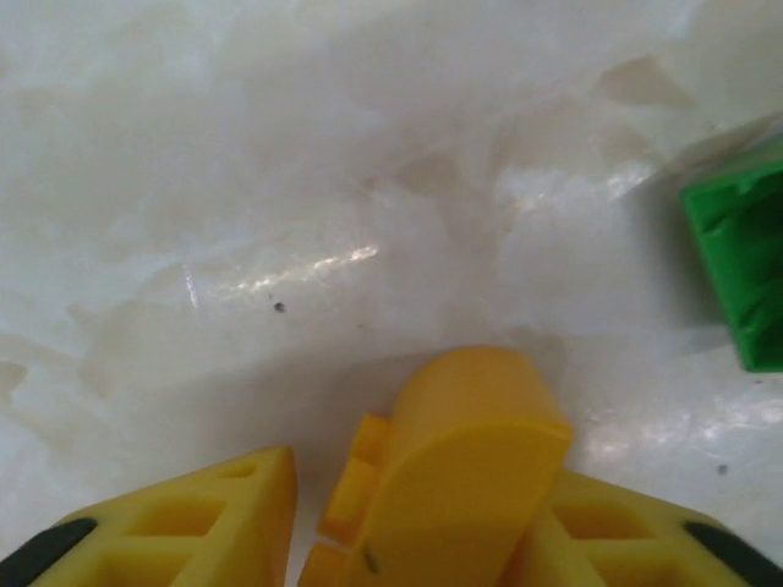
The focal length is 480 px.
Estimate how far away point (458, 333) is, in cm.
8.9
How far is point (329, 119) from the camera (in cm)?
8.3
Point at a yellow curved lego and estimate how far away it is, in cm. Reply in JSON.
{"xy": [471, 457], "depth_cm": 6.1}
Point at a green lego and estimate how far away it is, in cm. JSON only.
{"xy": [740, 269], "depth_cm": 7.4}
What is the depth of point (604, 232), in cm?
8.3
